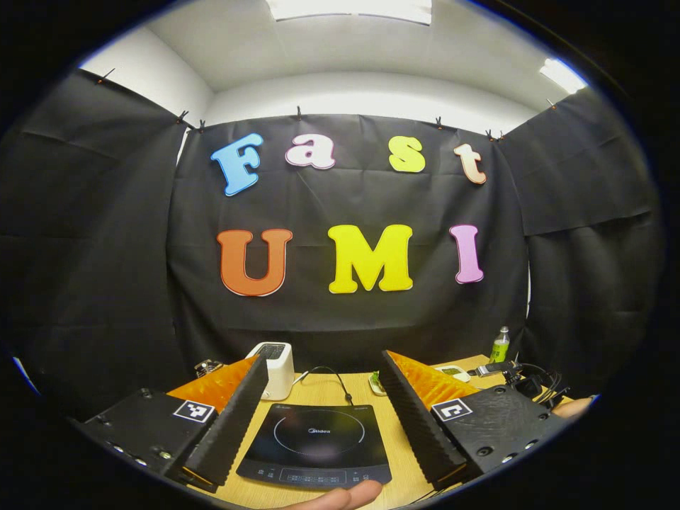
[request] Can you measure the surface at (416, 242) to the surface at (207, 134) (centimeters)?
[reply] Roughly 124.7 cm
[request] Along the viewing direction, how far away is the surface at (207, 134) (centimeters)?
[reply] Roughly 90.4 cm
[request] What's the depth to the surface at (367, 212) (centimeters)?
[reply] Roughly 95.2 cm
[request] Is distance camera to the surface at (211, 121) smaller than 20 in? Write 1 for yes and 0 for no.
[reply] 0
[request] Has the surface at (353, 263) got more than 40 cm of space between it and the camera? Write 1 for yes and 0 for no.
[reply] 1
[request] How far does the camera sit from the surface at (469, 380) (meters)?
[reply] Roughly 0.588 m
